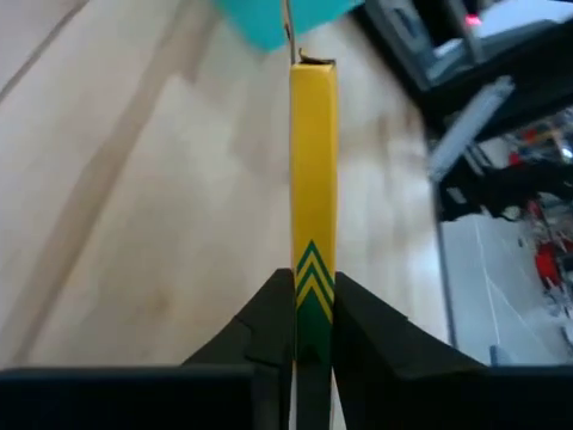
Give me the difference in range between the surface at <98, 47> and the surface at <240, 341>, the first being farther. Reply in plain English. My estimate is 0.090 metres.
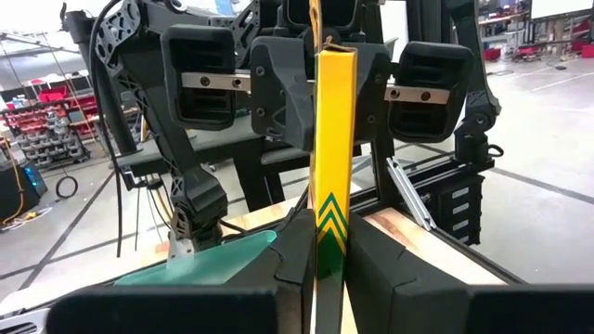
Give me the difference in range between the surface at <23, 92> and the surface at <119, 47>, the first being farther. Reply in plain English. My estimate is 3.266 metres.
